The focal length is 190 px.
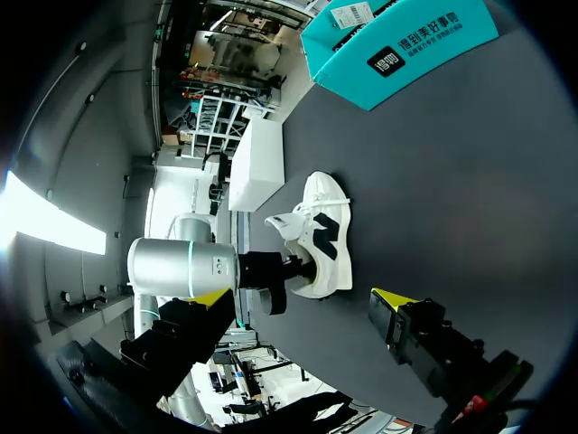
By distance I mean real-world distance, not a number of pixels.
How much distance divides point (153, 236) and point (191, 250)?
16.179 feet

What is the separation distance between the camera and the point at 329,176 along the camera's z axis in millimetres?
434

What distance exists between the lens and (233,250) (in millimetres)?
294

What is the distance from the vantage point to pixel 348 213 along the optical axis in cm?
39.9

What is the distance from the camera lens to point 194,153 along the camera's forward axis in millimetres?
4341

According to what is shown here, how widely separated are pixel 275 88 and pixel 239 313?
12.156ft

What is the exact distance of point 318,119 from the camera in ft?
1.740

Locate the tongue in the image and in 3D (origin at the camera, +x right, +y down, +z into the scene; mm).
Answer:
(284, 222), at (-37, 0, 376)

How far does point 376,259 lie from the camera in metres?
0.340

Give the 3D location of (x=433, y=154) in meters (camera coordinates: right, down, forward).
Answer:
(0.214, -0.112, 0.241)

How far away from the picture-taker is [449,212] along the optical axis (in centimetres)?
22.2

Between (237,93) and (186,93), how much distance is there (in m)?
0.954

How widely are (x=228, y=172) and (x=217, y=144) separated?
4.843 ft

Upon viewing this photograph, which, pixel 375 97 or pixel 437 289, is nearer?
pixel 437 289

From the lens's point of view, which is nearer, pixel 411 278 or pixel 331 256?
pixel 411 278

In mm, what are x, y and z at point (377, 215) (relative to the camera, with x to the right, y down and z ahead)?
(145, -13, 344)

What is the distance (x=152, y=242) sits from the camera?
22.8 cm

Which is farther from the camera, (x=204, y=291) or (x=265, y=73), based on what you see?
(x=265, y=73)
